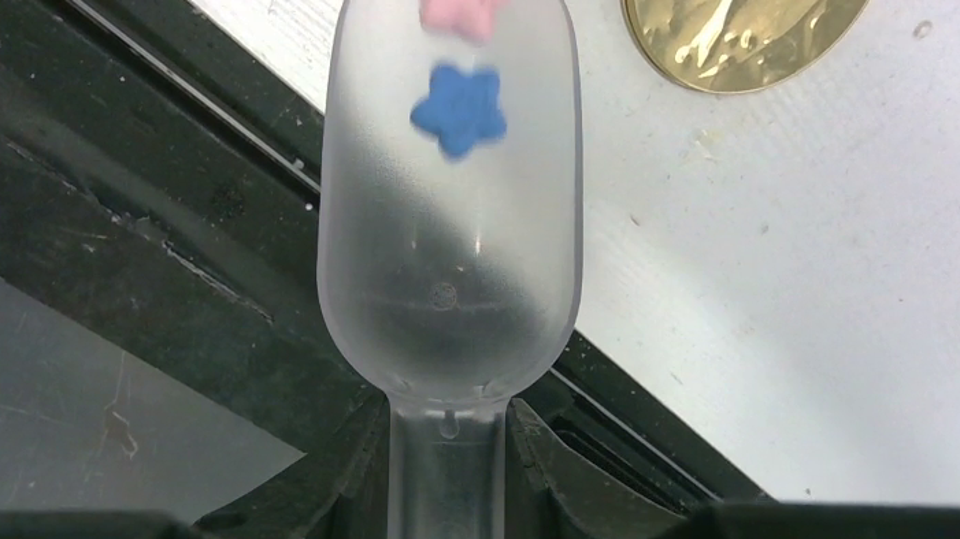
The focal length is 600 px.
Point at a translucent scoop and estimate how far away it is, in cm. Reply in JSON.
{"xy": [451, 233], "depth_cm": 13.1}
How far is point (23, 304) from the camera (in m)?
0.29
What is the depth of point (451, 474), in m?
0.13
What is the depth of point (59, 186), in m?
0.25
